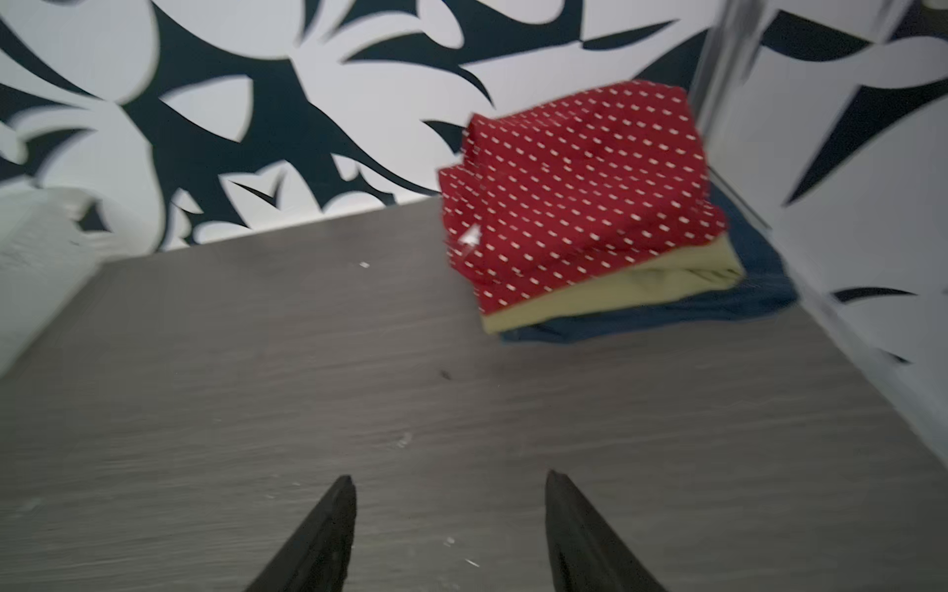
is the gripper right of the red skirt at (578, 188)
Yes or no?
No
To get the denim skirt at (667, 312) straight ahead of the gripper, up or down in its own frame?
down
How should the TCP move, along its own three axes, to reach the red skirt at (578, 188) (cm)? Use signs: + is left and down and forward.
(-10.2, -4.2, 20.9)
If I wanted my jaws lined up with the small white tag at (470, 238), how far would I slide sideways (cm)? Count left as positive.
-1.6
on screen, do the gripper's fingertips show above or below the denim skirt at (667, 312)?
Below
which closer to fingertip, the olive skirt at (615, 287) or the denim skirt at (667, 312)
olive skirt
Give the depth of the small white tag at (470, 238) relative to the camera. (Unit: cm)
26.6
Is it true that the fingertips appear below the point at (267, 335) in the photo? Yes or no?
Yes
